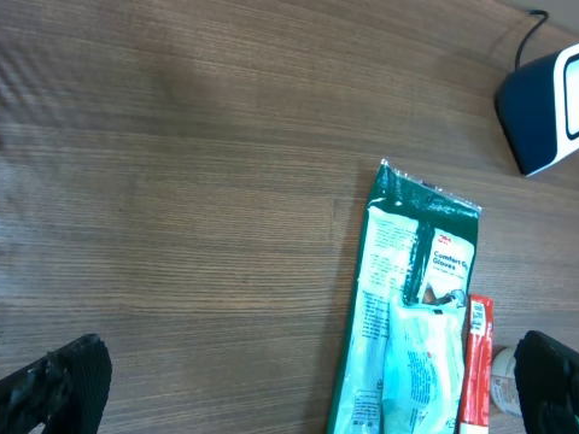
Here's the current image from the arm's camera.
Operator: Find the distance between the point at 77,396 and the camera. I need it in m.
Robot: 0.085 m
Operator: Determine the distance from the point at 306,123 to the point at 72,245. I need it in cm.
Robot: 20.9 cm
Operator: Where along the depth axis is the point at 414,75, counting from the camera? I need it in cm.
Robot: 40.8 cm
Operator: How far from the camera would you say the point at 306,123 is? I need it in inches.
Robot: 13.9 in
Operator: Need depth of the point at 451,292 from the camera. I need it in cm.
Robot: 36.5 cm
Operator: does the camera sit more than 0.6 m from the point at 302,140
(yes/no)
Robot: no
